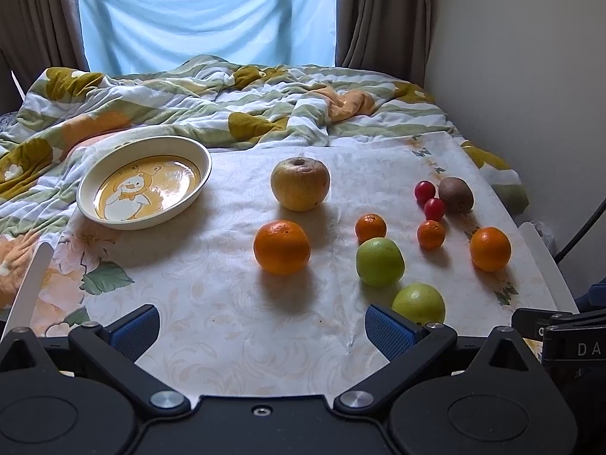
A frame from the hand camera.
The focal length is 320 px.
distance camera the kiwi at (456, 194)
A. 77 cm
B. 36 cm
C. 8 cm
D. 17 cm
B
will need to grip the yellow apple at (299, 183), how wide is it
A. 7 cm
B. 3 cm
A
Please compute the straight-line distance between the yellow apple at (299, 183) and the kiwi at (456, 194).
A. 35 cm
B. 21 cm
B
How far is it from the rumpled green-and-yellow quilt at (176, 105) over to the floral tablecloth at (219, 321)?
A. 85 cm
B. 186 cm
A
